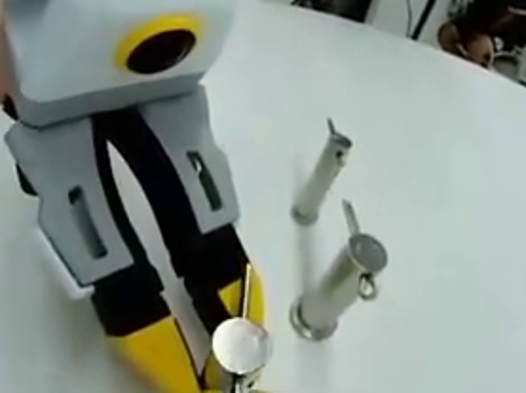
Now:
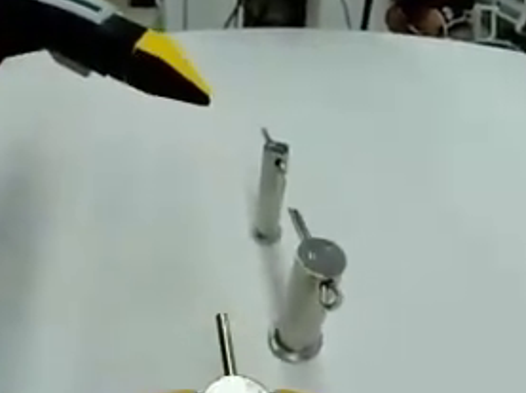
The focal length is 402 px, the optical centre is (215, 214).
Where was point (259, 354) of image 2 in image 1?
[278, 320]
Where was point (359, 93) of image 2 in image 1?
[409, 104]
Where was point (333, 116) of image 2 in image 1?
[381, 119]
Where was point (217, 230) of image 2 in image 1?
[259, 200]
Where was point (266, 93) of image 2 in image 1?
[324, 80]
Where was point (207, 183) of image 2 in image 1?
[257, 152]
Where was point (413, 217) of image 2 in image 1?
[435, 234]
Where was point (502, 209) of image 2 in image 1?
[513, 250]
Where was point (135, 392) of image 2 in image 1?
hidden
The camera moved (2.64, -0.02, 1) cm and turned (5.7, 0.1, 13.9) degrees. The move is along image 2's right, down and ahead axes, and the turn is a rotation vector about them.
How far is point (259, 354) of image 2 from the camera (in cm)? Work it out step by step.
Match in image 1: (278, 320)
Lens distortion: too large to triangulate
Depth by eye ≈ 18.4 cm
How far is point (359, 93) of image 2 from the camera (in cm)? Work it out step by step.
Match in image 1: (409, 104)
Lens distortion: too large to triangulate
Depth by eye ≈ 38.1 cm
